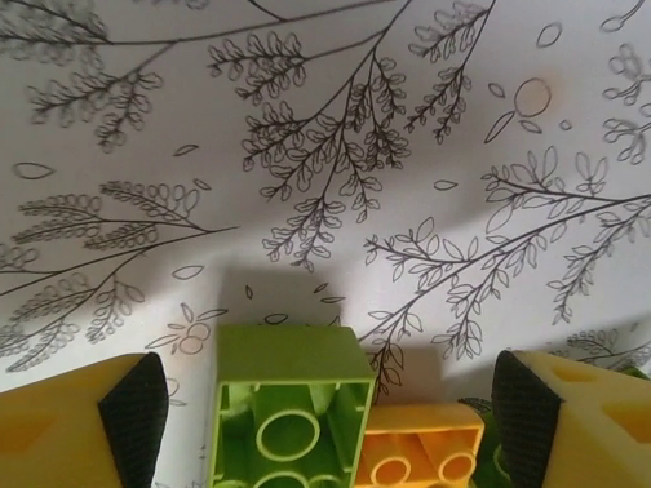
**Question:** The orange brick at pixel (419, 460) vs the light-green studded plastic brick at pixel (287, 425), closer to tool tip?
**Answer:** light-green studded plastic brick

